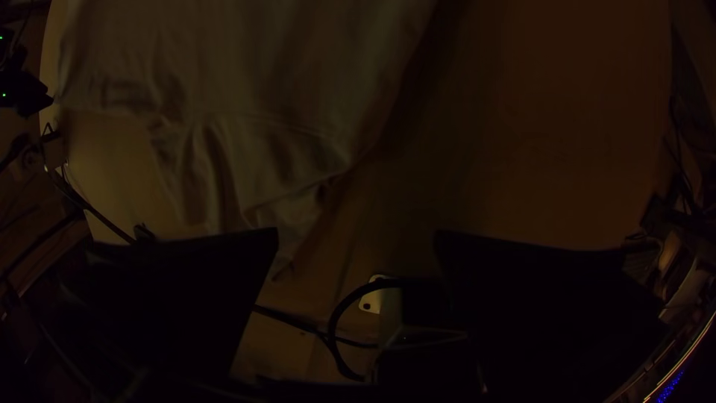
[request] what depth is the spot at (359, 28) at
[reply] Approx. 146 mm.
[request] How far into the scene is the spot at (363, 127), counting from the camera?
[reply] Approx. 158 mm.
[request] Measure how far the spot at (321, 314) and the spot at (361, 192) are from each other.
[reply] Approx. 156 mm.
